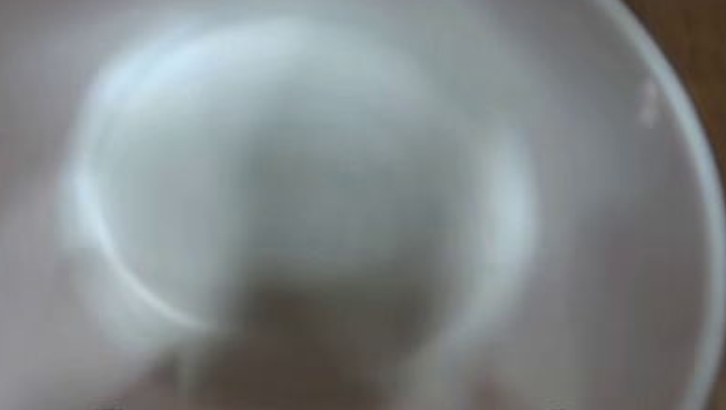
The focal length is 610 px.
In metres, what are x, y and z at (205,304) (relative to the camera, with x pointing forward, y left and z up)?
(0.133, 0.035, -0.022)

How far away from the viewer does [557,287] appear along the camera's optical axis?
128 mm

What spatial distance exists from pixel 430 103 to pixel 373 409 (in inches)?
2.83

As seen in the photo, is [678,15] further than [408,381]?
No

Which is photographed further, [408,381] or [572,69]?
[408,381]

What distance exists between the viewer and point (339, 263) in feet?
0.426

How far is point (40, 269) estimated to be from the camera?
0.129m

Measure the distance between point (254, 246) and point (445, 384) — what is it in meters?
0.054

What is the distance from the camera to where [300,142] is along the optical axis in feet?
0.400

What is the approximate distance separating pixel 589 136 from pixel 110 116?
0.311 ft

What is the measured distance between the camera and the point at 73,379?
0.435 feet

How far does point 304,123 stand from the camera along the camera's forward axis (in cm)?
12.1

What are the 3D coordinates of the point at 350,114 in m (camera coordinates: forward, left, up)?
(0.121, 0.003, 0.018)

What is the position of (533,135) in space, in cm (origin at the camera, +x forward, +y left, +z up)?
(12.0, -3.3, 1.4)

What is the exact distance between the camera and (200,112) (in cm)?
12.1

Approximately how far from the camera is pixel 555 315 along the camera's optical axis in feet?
0.425

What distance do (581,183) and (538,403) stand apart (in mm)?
49

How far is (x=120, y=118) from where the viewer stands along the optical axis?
12.1cm

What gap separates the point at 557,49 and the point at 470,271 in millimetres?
48
